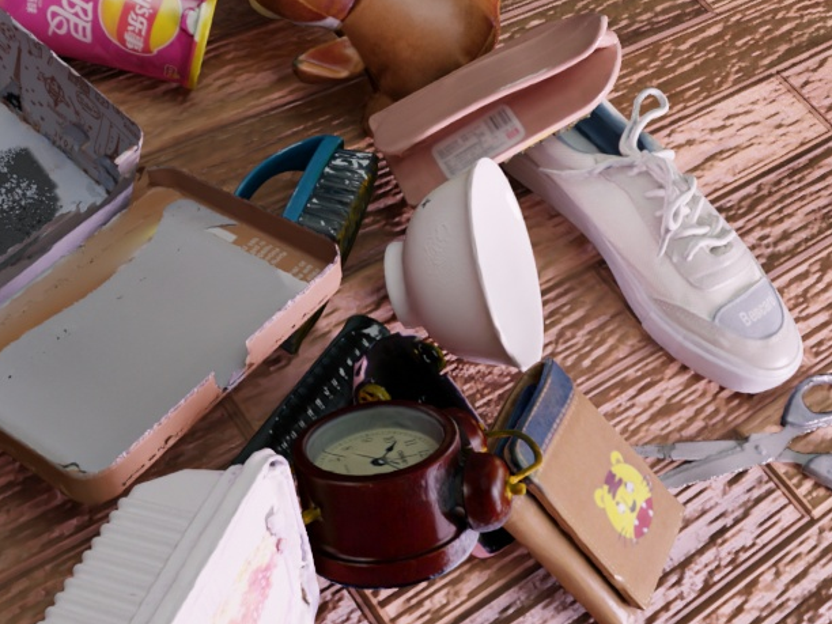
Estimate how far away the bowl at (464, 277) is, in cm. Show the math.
Edge pixels: (484, 158), (484, 364)
Real size across the line of sight: about 11.2 cm
Apparent size = 364 - 158 = 206 px
Focal length: about 1250 px
Distance from the camera = focal length * real size / apparent size = 1250 * 11.2 / 206 = 68.0 cm
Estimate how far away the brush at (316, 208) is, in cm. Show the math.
Edge pixels: (373, 154), (282, 347)
Real size across the line of sight: about 11.8 cm
Apparent size = sqrt((373 - 282)^2 + (347 - 154)^2) = 213 px
Distance from the camera = focal length * real size / apparent size = 1250 * 11.8 / 213 = 69.2 cm
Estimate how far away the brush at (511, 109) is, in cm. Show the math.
Edge pixels: (387, 163), (619, 42)
Real size across the line of sight: about 14.7 cm
Apparent size = sqrt((619 - 387)^2 + (163 - 42)^2) = 262 px
Distance from the camera = focal length * real size / apparent size = 1250 * 14.7 / 262 = 70.1 cm
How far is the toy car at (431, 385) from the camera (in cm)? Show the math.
Edge pixels: (367, 351), (514, 542)
Real size across the line of sight: about 12.3 cm
Apparent size = sqrt((514 - 367)^2 + (542 - 351)^2) = 241 px
Distance from the camera = focal length * real size / apparent size = 1250 * 12.3 / 241 = 63.8 cm
